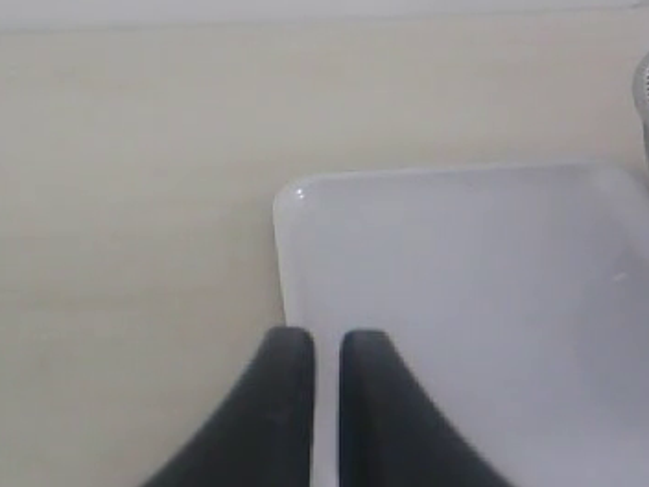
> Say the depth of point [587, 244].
44 cm from the camera.
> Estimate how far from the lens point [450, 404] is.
That's 36 cm.
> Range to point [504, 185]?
Point [504, 185] sits about 48 cm away.
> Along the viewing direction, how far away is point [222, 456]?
That's 8 cm.
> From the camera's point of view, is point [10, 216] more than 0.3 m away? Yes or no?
yes
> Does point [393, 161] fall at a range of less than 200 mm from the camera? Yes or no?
no
